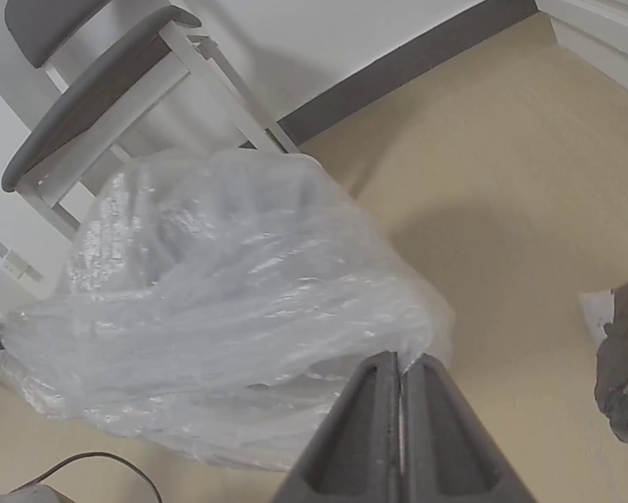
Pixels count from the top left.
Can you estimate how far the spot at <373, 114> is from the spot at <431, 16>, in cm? 28.3 centimeters
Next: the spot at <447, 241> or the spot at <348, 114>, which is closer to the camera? the spot at <447, 241>
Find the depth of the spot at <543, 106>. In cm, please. 46.2 centimeters
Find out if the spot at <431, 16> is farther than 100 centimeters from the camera nope
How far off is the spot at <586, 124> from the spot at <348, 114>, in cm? 62.7 centimeters
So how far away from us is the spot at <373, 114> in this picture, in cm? 82.1 centimeters
